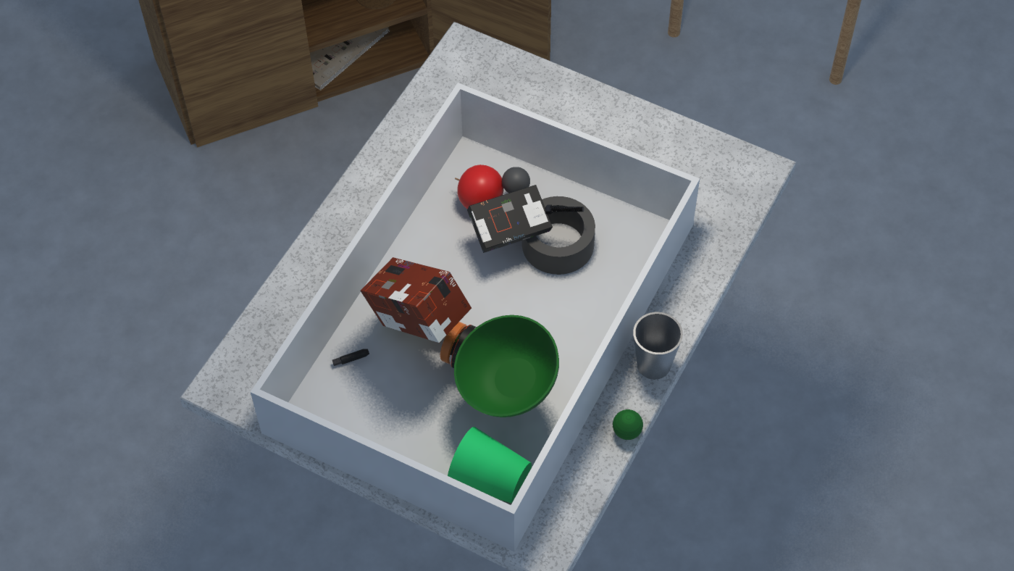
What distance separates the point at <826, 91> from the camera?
Around 3.84 m.
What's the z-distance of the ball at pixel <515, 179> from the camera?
Looks like 2.58 m.
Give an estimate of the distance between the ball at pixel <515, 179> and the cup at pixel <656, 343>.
Looks like 0.33 m.
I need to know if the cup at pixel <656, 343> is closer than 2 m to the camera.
no
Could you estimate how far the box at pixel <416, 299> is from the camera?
Roughly 2.33 m from the viewpoint.
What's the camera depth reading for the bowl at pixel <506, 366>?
Its depth is about 2.41 m.
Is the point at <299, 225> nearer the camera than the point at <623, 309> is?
no
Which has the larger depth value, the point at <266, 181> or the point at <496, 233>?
The point at <266, 181>, it's more distant.
